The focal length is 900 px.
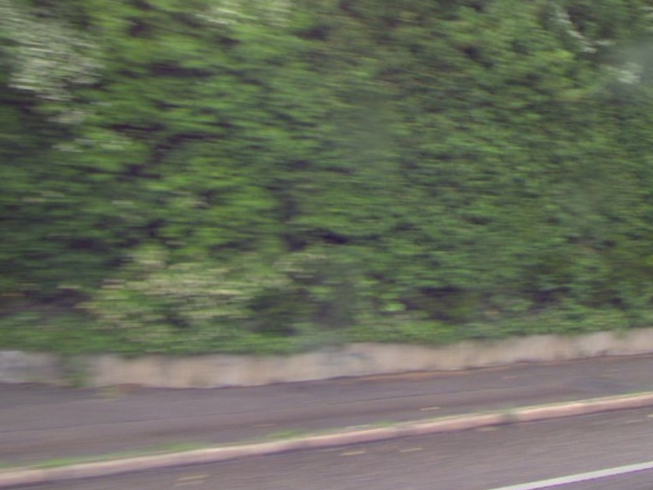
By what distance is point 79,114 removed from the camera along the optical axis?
27.5 ft

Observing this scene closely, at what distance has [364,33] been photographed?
9.72 m

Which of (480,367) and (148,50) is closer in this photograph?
(148,50)

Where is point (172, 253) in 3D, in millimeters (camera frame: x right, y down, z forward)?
(-1484, 78, 8645)

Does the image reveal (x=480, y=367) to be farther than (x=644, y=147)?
No

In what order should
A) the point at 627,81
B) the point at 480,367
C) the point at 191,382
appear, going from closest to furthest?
the point at 191,382 → the point at 480,367 → the point at 627,81

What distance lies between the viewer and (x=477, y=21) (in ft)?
33.8

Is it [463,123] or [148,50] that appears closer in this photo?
[148,50]

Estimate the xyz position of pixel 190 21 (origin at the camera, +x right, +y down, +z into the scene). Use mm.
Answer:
(-1328, -2102, 8750)

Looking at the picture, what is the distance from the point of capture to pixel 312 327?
9.10 m

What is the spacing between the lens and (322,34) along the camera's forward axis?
31.0 feet

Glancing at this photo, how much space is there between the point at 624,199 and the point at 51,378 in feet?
23.9

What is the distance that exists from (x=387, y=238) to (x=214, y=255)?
1.87m

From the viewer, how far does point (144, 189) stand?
338 inches

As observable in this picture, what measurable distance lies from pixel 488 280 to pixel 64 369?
4.71m

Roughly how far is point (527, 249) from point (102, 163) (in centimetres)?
500

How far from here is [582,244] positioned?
1112 centimetres

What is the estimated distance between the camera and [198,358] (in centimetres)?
848

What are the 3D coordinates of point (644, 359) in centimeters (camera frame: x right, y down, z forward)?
(377, 130, 1083)

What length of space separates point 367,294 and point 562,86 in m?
3.65

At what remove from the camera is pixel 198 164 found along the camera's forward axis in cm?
855

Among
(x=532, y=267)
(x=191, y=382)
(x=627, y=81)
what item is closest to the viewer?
(x=191, y=382)

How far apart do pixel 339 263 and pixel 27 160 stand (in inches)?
126
